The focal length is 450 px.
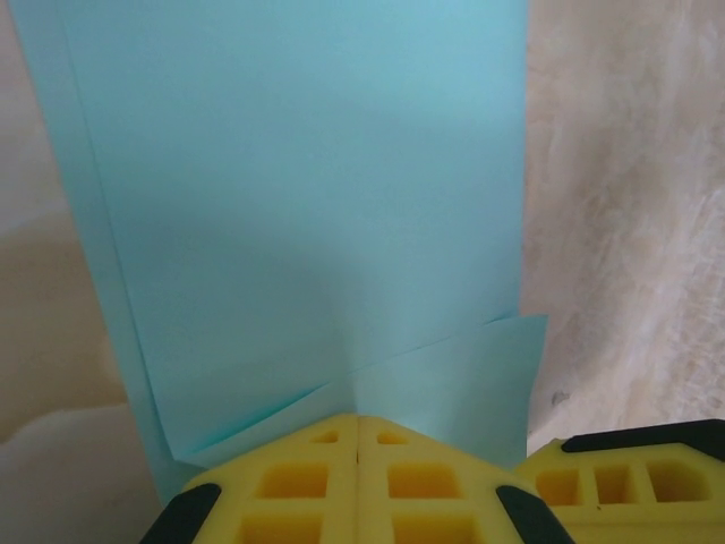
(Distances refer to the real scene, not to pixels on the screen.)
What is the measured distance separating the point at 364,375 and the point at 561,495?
0.06 meters

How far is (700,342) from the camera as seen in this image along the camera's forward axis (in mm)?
271

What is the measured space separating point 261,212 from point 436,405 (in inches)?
2.70

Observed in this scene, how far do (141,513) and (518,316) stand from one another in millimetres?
103

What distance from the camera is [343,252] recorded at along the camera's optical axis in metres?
0.08

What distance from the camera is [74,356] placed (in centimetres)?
5.9

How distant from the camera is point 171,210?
0.06 m

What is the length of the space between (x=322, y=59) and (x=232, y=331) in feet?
0.15

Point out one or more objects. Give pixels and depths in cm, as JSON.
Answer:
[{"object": "paper", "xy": [306, 193], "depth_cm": 7.6}]

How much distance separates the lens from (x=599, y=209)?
0.14 metres

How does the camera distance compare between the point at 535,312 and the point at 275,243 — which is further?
the point at 535,312

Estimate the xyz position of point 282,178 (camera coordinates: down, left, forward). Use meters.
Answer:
(-0.016, 0.012, 0.072)

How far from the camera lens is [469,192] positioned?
0.335 feet

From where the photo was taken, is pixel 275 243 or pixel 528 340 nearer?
pixel 275 243

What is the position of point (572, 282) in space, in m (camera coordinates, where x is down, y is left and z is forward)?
(0.002, -0.071, 0.145)

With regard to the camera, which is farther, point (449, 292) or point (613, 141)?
point (613, 141)

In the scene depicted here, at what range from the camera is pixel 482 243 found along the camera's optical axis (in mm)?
109

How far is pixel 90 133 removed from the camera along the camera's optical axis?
0.179ft
